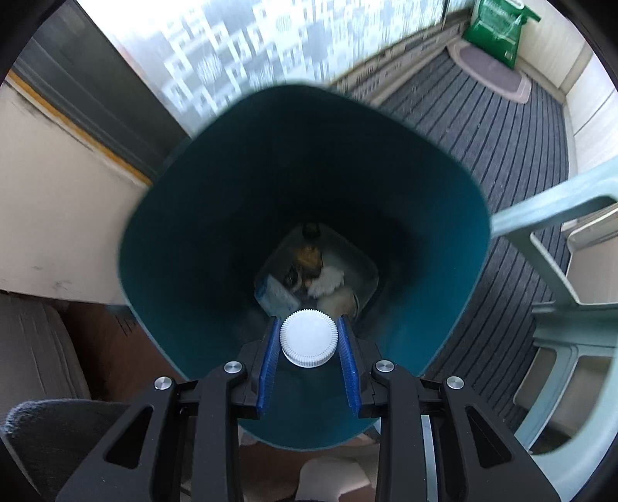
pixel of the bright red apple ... no bright red apple visible
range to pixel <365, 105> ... 15 cm
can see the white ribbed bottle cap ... 1
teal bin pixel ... <185, 239>
